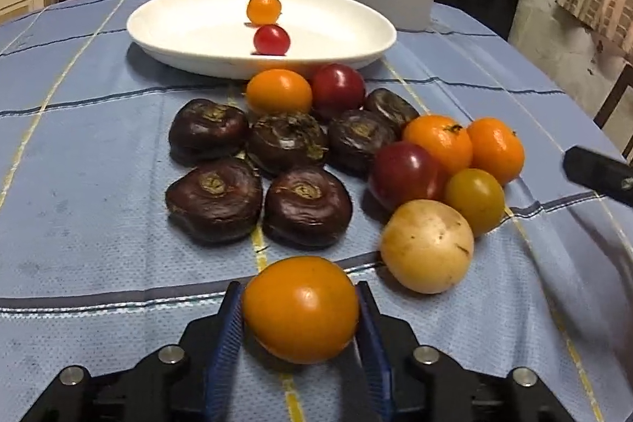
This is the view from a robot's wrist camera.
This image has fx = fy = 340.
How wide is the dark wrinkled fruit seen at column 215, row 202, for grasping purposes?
Measured across, the dark wrinkled fruit seen at column 215, row 202 comes to 43 millimetres.
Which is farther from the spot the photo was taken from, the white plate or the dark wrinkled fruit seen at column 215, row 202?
Seen from the camera, of the white plate and the dark wrinkled fruit seen at column 215, row 202 the further one is the white plate.
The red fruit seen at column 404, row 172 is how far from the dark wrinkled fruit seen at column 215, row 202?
The distance of the dark wrinkled fruit seen at column 215, row 202 from the red fruit seen at column 404, row 172 is about 87 millimetres.
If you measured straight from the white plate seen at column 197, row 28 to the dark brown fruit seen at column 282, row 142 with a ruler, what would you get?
In the real scene, the white plate seen at column 197, row 28 and the dark brown fruit seen at column 282, row 142 are separated by 226 millimetres, point to point.
